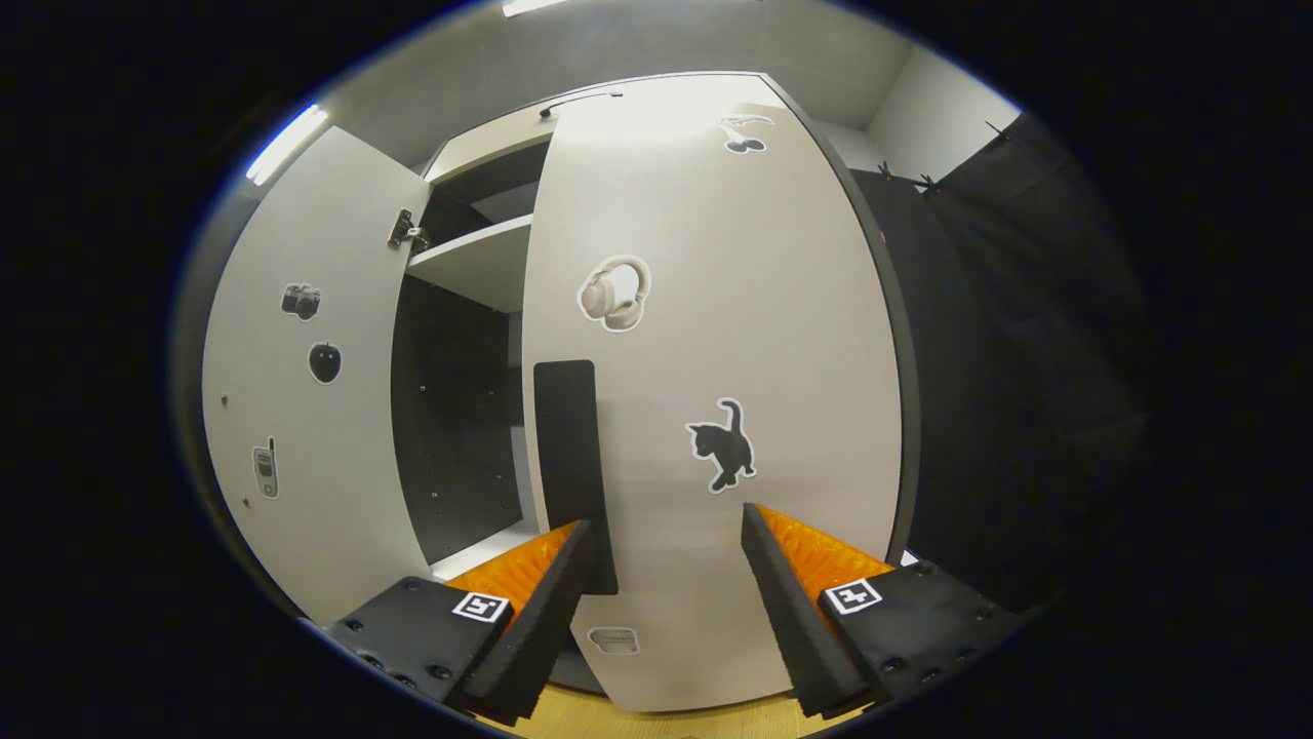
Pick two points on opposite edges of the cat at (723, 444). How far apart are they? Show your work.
Physical span ≈ 3.4 cm
Edge pixels: (693, 454), (746, 438)
Apparent span = sqrt((746 - 693)^2 + (454 - 438)^2) = 55 px
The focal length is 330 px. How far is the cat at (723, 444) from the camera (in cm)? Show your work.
Distance = focal length * physical span / apparent span = 330 * 3.4 / 55 = 20.4 cm
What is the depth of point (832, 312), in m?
0.20
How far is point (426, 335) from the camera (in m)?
0.36
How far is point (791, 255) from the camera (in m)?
0.20
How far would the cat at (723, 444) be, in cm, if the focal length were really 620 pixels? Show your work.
Distance = focal length * physical span / apparent span = 620 * 3.4 / 55 = 38.3 cm
